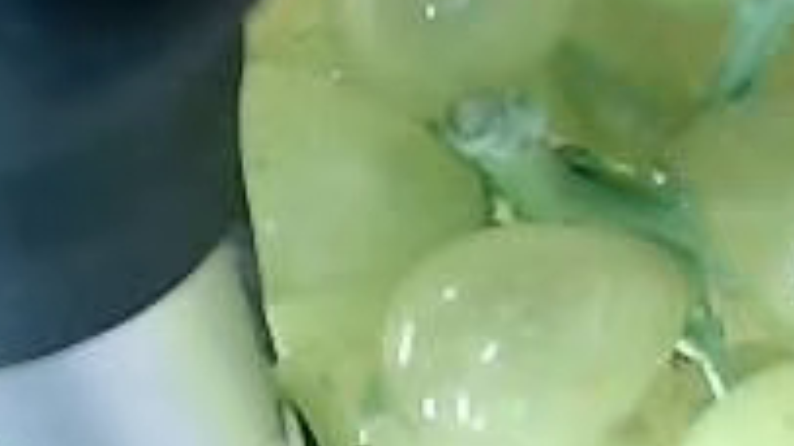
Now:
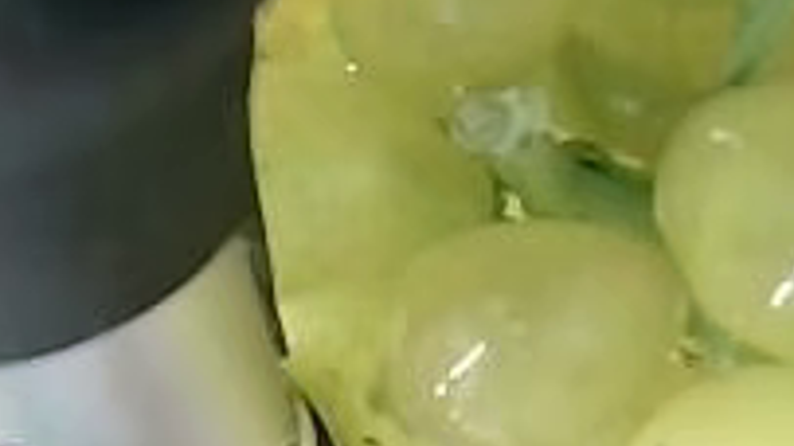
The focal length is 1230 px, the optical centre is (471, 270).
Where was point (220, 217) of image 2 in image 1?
on the gripper
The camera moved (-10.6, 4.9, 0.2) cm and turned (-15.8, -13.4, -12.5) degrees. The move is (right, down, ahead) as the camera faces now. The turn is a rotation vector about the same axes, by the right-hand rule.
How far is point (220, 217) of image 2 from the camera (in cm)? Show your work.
In image 1: it moves with the camera, so can't triangulate
Depth by eye ≈ 8.1 cm
